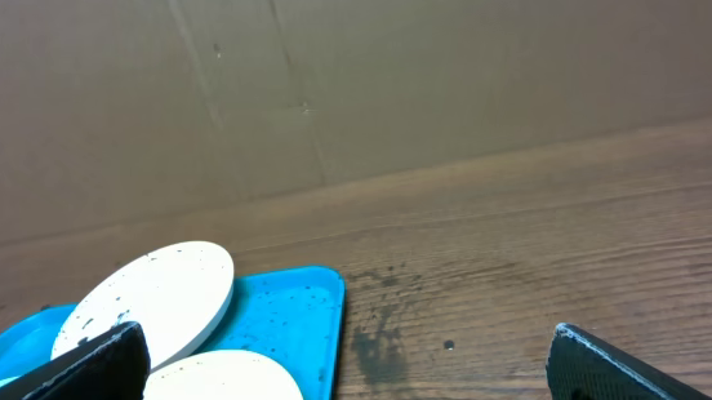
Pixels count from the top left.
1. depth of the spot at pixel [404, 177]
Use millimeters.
596mm.
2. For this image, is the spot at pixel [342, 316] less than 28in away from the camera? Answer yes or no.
Yes.
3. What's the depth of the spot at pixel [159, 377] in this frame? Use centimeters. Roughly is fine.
34cm.
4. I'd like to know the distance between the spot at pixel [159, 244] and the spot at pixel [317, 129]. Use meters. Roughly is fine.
0.29m.
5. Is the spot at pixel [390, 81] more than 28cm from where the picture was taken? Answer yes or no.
Yes.
